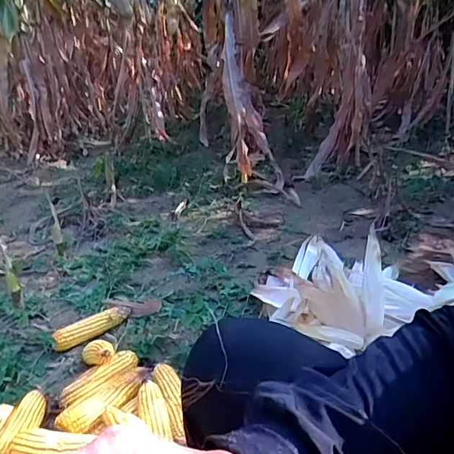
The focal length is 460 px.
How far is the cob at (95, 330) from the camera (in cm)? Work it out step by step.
Edges: (53, 344), (130, 311)
True size ≈ 21.1 cm
Apparent size = √((130 − 53)² + (344 − 311)²) = 84 px
Depth = focal length × true size / apparent size = 460 × 21.1 / 84 = 115.5 cm
